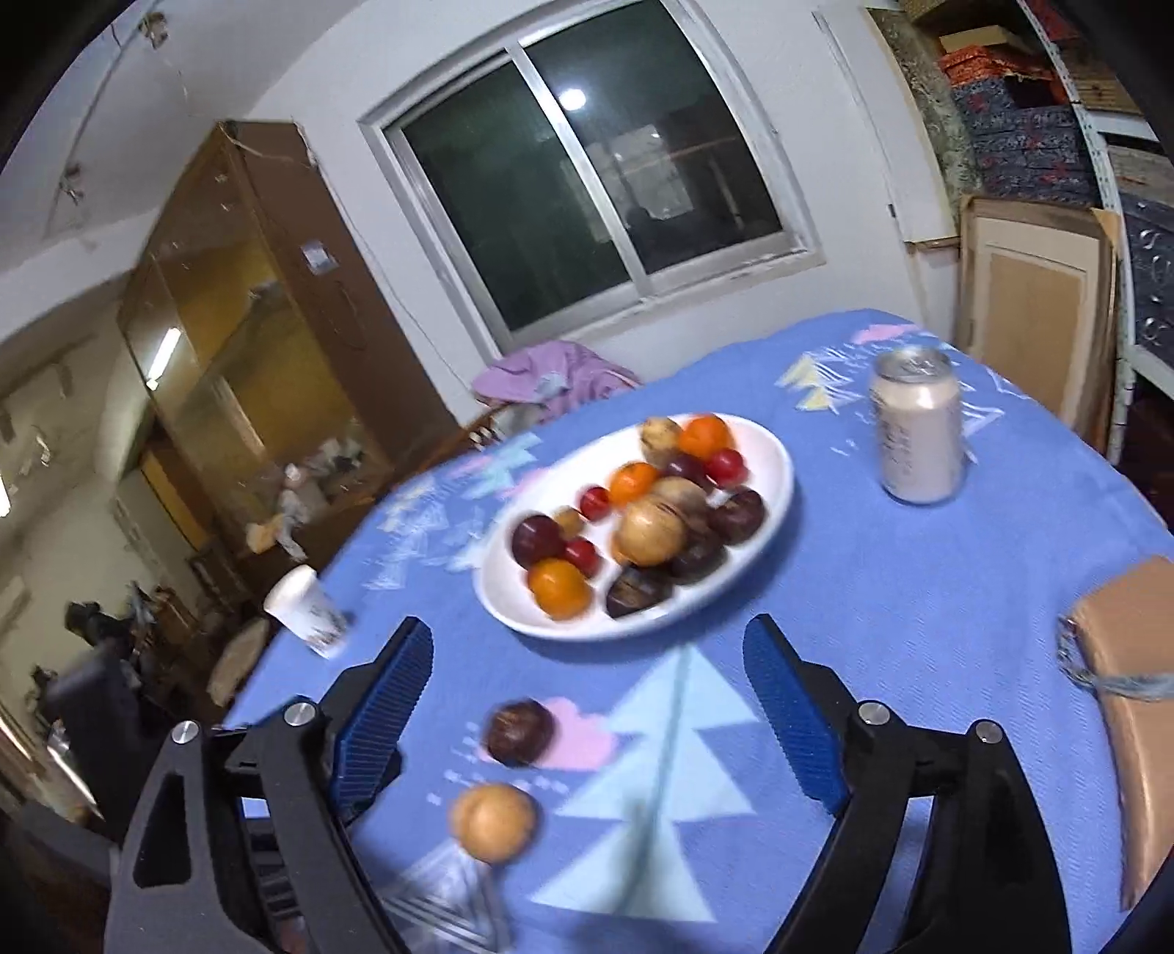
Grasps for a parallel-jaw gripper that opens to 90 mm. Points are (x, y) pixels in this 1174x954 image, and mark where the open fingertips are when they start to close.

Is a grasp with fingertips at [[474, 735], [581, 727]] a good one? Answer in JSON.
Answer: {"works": true}

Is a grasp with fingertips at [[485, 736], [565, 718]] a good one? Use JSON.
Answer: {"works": true}

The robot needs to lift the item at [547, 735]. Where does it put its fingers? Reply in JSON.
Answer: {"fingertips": [[486, 774], [558, 697]]}

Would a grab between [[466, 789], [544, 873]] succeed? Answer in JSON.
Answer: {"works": true}

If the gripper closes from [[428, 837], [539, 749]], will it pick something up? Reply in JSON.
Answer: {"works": false, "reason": "slips"}

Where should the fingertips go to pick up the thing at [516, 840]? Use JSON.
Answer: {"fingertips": [[449, 857], [539, 773]]}

